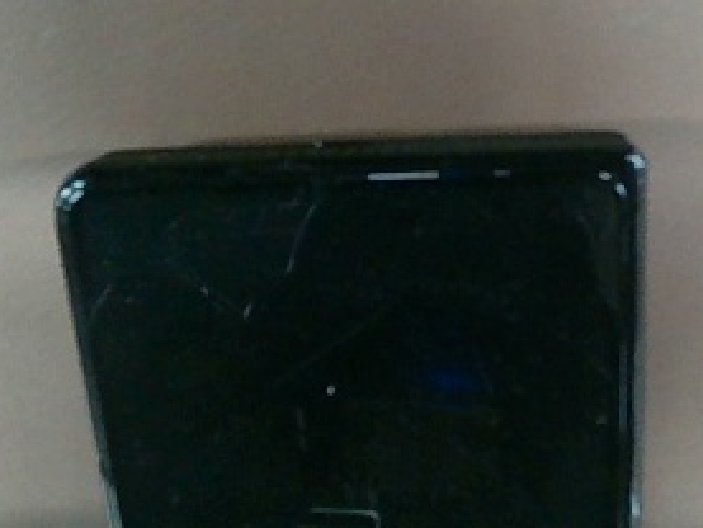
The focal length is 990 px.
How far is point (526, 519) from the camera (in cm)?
12.9
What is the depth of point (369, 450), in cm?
12.8
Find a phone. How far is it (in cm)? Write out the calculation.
Position in the image: (359, 349)
Edge pixels: (110, 501), (635, 501)
Size in pixels = 635 − 110 = 525 px
Real size ≈ 7.1 cm
Distance = focal length × real size ÷ size in pixels = 990 × 7.1 ÷ 525 = 13.4 cm
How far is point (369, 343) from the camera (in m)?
0.124
